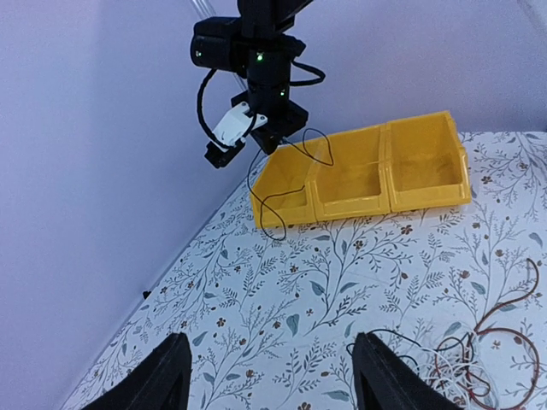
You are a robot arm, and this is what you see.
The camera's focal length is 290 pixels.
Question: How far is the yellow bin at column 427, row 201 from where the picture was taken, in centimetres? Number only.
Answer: 36.7

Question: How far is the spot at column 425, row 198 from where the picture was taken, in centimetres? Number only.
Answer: 36.8

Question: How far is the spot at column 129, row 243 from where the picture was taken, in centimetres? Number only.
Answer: 57.0

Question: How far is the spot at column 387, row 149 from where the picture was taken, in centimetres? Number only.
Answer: 42.2

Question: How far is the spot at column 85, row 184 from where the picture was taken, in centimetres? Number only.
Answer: 49.7

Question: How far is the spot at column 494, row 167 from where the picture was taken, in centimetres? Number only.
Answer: 37.9

